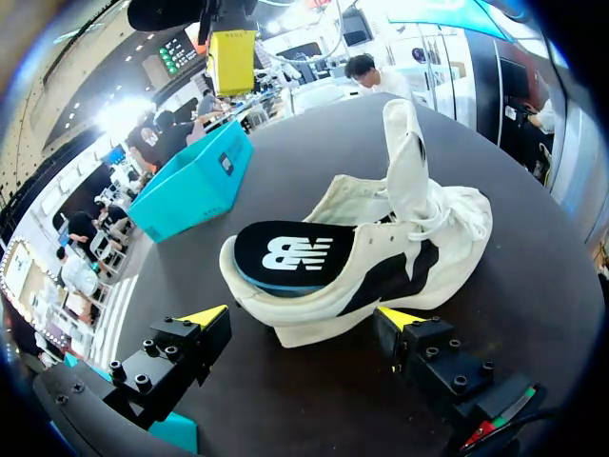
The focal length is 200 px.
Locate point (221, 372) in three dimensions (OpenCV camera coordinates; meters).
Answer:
(-0.099, 0.170, 0.188)

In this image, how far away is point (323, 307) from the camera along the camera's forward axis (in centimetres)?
13.0

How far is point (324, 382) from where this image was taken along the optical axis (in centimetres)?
15.4

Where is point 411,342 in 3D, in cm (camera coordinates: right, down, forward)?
(4.4, 4.4, 6.5)

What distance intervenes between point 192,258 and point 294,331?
281 mm

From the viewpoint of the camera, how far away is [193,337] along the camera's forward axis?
0.200 ft

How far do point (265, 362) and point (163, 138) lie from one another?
211.0 cm

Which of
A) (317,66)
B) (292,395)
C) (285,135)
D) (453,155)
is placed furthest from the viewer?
(317,66)

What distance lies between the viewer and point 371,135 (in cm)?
44.7

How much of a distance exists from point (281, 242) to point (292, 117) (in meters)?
0.877

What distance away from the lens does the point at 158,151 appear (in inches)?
58.95

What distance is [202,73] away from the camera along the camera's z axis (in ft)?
13.728

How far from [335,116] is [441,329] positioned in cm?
75.2

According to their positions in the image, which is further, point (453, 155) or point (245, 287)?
point (453, 155)

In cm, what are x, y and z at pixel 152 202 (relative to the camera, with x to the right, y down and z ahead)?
(-36.1, -7.5, 38.3)

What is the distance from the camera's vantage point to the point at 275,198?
15.44 inches

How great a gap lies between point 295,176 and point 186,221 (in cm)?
28.5

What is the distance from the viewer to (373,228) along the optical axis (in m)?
0.110

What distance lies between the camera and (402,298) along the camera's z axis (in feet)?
0.473

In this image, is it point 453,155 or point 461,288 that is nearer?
point 461,288

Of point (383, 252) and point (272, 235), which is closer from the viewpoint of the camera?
point (383, 252)

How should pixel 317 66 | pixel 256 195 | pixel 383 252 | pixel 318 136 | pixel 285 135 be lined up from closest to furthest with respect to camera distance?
pixel 383 252, pixel 256 195, pixel 318 136, pixel 285 135, pixel 317 66

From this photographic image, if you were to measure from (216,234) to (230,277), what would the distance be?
0.282 meters
